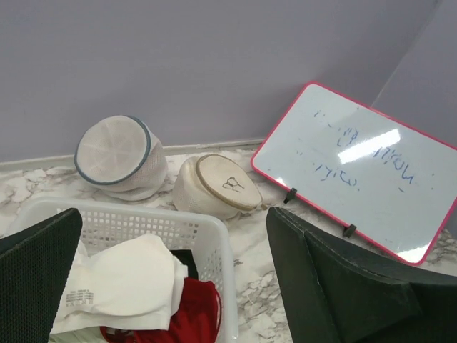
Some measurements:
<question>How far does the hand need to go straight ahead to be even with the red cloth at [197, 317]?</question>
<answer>The fingertips would draw level with the red cloth at [197, 317] after a forward move of 50 mm.</answer>
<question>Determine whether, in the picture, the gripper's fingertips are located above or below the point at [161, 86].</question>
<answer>In the picture, the gripper's fingertips are below the point at [161, 86].</answer>
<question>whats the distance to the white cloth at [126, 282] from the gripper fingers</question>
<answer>The gap from the gripper tips to the white cloth at [126, 282] is around 341 mm.</answer>
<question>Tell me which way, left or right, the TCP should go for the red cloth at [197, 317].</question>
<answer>To grasp the red cloth at [197, 317], the jaws have to slide right.</answer>
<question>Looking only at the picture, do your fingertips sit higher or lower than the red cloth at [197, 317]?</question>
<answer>In the picture, the fingertips appear higher than the red cloth at [197, 317].</answer>
